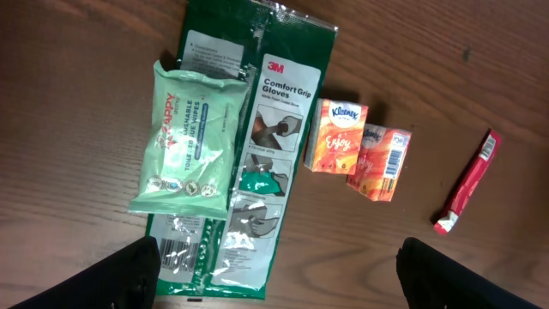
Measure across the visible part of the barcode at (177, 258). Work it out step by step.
True size ≈ 2.9 cm
Edge pixels: (176, 269), (179, 241)
Size in pixels = √((179 − 176)² + (269 − 241)²) = 28 px
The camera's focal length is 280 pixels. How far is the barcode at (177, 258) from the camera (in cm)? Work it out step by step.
Distance = focal length × true size ÷ size in pixels = 280 × 2.9 ÷ 28 = 29.0 cm
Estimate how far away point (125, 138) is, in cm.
25.1
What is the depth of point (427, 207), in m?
0.38
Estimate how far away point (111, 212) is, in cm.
26.2
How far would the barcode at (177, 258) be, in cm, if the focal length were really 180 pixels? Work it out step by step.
Distance = focal length × true size ÷ size in pixels = 180 × 2.9 ÷ 28 = 18.6 cm
